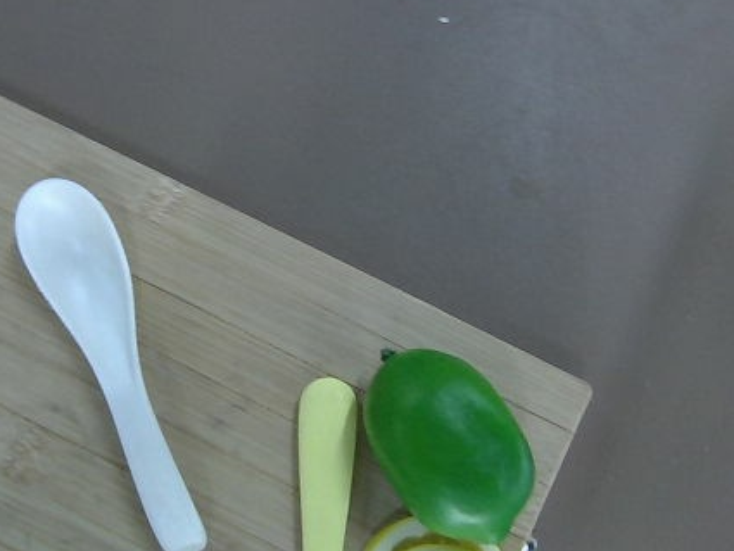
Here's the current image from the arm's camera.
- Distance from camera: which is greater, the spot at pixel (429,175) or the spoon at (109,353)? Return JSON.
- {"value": "spot at pixel (429,175)"}
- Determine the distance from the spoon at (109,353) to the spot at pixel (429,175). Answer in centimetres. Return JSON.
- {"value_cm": 14.8}
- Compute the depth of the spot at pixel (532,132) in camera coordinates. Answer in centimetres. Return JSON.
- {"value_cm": 34.4}
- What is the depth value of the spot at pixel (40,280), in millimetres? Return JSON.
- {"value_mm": 293}
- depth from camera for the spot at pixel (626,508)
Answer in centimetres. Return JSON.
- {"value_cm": 32.6}
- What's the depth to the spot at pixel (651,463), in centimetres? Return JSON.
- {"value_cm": 32.9}
